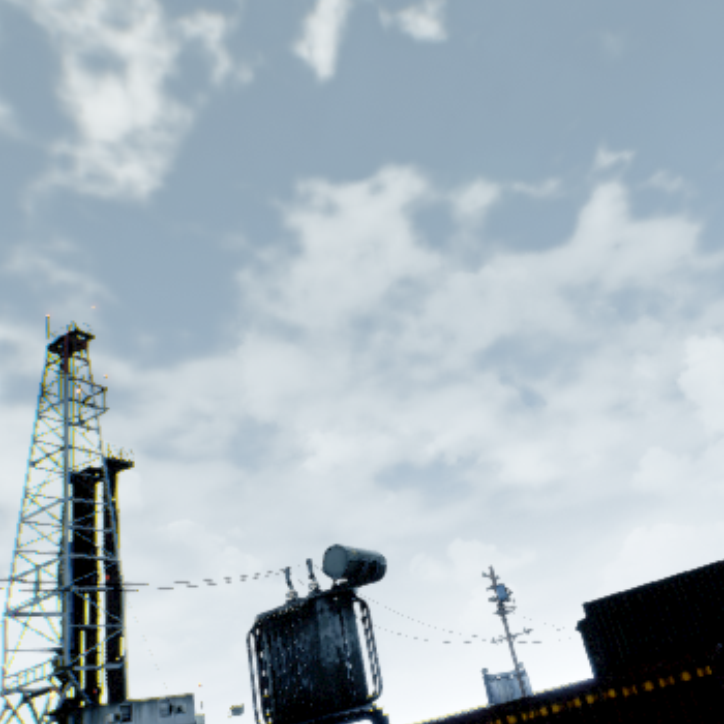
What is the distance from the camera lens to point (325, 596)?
53.8ft

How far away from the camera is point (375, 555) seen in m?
17.0

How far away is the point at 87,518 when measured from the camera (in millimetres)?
50842

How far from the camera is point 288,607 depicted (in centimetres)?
1677

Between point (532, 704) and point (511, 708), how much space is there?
56 centimetres

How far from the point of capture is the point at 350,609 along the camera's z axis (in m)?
16.4

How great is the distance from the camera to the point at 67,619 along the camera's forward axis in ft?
135

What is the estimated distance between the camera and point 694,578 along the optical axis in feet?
80.6

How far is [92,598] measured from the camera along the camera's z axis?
4766 centimetres

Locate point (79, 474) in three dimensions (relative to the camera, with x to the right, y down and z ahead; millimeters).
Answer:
(-18406, 8160, 47653)

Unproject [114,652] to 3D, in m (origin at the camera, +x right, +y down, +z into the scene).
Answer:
(-15.43, 19.20, 44.26)

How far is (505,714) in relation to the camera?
15.6 metres

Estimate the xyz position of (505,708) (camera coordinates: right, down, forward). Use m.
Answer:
(3.67, 8.84, 15.61)
